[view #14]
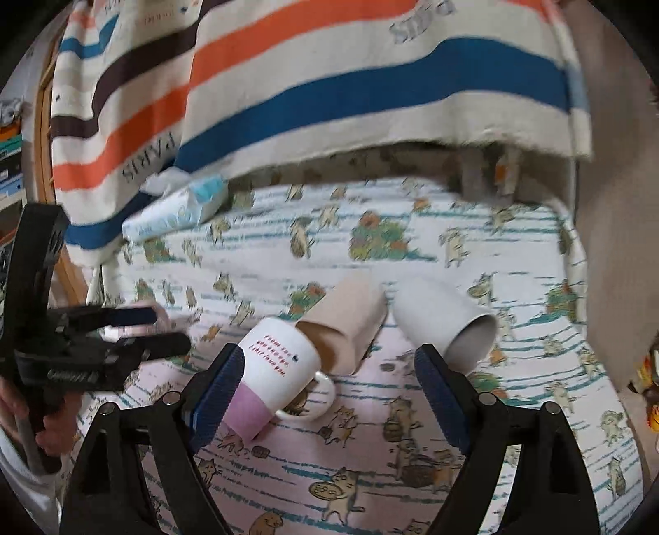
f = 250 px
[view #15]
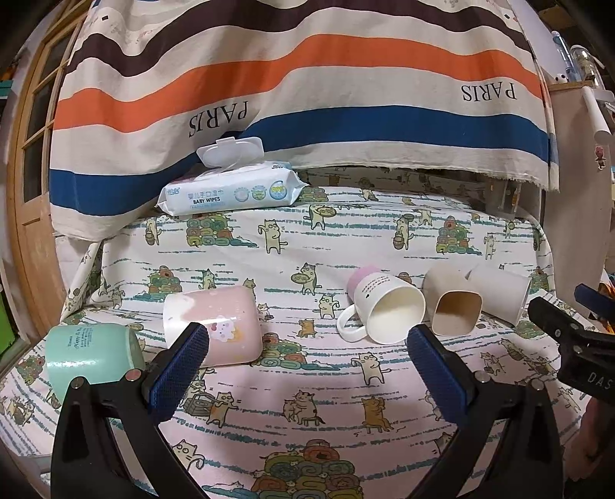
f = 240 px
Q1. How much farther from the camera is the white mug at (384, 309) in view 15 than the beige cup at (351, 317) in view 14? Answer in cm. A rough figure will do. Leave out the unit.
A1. 4

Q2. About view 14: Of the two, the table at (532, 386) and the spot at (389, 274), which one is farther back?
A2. spot at (389, 274)

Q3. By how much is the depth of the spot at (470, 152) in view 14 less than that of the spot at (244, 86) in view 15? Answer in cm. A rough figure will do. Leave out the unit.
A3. 6

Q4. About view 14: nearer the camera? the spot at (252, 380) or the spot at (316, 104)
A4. spot at (252, 380)

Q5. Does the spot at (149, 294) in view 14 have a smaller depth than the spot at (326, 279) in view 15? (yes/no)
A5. No.

